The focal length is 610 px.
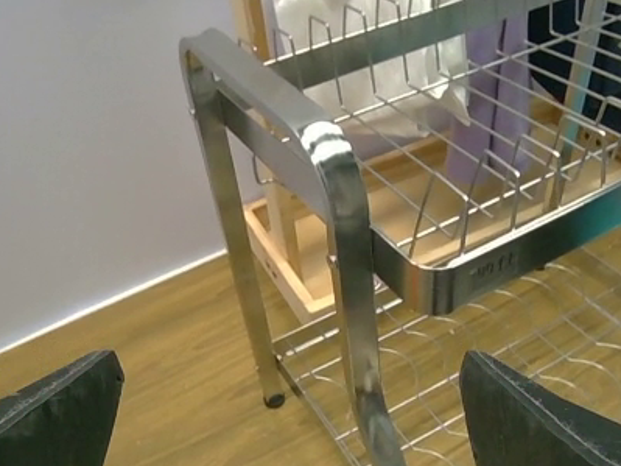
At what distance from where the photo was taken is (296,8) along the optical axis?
0.707 metres

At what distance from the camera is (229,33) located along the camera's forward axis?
728mm

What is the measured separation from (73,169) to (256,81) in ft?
1.532

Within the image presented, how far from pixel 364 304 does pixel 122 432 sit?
1.463 ft

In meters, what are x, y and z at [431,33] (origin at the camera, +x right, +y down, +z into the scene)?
(0.097, -0.157, 0.499)

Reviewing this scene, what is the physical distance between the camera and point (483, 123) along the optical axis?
2.284 ft

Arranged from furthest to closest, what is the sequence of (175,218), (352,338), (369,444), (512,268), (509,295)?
1. (175,218)
2. (509,295)
3. (369,444)
4. (352,338)
5. (512,268)

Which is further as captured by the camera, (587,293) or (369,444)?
(587,293)

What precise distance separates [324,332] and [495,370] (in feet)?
1.797

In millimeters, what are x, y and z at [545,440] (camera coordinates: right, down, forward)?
(37, 33, 94)

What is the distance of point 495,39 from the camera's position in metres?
0.631

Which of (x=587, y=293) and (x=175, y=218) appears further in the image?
(x=175, y=218)

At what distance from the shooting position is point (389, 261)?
0.288 meters

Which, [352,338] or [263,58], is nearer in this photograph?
[352,338]

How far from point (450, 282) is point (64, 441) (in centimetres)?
19.2

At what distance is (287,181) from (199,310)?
0.456m

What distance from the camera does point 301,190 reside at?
1.134 feet

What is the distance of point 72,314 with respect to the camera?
2.636 ft

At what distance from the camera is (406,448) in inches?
23.53

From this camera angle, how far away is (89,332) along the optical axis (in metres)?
0.775

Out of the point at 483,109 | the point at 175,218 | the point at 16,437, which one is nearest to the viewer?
the point at 16,437

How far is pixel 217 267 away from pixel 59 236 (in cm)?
20.8

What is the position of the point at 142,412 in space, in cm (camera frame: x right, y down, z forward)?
(-18.8, 20.1, 66.8)
